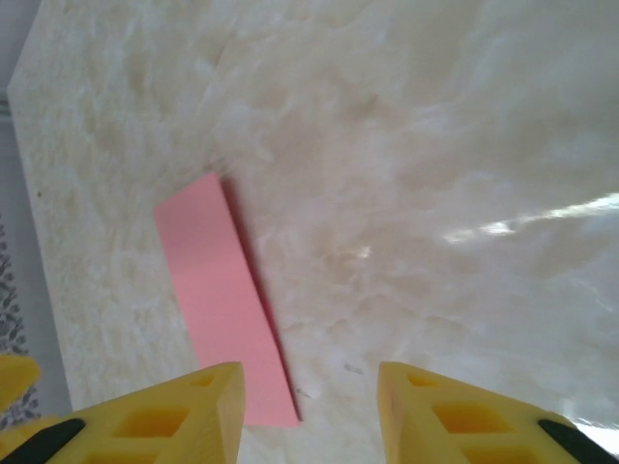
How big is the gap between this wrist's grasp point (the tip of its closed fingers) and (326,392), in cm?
16.7

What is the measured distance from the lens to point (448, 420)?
0.232ft

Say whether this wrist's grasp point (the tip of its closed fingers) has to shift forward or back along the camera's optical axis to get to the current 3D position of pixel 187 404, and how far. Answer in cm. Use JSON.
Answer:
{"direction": "back", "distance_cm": 2.4}

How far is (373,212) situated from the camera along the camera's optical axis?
206 mm

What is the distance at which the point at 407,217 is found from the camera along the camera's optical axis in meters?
0.193

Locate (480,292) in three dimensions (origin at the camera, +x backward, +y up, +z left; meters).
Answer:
(-0.174, -0.026, -0.078)

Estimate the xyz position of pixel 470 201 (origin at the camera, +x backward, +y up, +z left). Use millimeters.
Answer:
(-172, 16, -73)

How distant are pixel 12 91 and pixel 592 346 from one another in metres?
0.856

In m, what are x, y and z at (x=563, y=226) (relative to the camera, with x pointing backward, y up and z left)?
(-0.149, 0.004, -0.100)

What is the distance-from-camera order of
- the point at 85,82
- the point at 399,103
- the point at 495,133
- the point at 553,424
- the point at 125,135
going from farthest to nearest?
the point at 85,82 → the point at 125,135 → the point at 399,103 → the point at 495,133 → the point at 553,424

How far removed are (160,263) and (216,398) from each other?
330mm

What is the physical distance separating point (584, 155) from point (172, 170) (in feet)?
0.979

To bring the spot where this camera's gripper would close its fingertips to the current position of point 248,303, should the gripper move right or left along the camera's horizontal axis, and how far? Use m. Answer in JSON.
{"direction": "left", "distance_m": 0.047}

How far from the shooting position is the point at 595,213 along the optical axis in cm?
14.2

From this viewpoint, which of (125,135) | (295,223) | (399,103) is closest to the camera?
(399,103)

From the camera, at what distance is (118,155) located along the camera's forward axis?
404 millimetres

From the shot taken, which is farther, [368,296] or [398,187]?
[368,296]

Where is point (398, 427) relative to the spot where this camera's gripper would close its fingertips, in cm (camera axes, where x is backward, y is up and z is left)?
(2.0, -0.2, -1.7)

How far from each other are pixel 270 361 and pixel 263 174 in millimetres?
135

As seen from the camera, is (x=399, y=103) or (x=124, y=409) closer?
(x=124, y=409)

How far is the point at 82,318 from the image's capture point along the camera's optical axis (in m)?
0.556

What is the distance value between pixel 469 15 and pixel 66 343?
0.723 m

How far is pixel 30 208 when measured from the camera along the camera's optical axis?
70.9cm

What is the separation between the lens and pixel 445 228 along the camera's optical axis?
181 mm

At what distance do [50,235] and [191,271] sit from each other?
16.52 inches

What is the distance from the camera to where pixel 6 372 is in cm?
20.3
